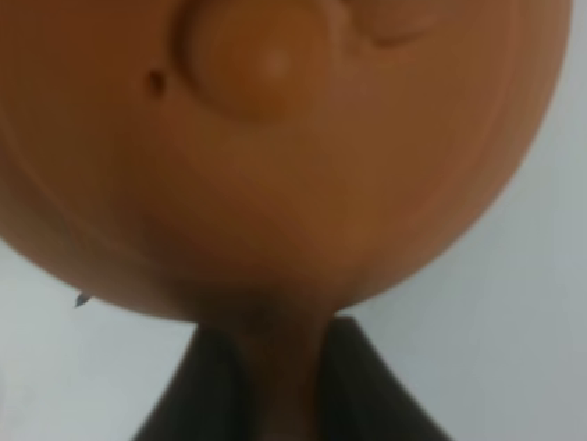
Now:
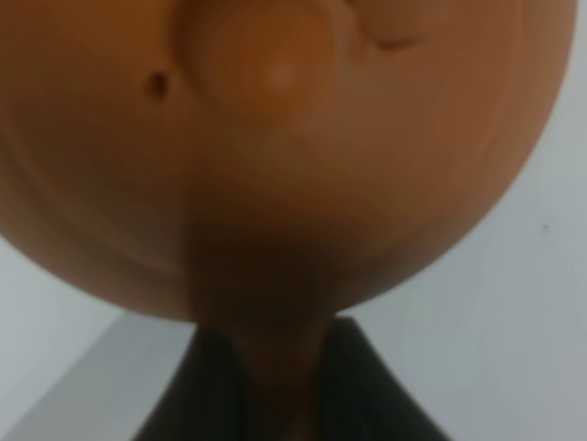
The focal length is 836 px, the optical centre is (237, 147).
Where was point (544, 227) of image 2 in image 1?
out of view
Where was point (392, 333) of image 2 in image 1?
[527, 369]
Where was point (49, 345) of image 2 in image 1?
hidden
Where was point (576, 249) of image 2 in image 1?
out of view
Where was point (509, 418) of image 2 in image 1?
out of view
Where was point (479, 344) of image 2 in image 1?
out of view
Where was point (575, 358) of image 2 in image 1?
out of view
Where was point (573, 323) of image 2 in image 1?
out of view
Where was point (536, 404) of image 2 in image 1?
out of view
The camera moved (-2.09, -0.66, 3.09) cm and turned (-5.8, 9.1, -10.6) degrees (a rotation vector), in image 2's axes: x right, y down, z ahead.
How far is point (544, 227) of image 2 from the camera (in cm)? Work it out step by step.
In image 1: out of view, so can't triangulate
Depth ≈ 40.0 cm
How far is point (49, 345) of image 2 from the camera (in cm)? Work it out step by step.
In image 1: hidden, so can't triangulate
Depth ≈ 41.4 cm
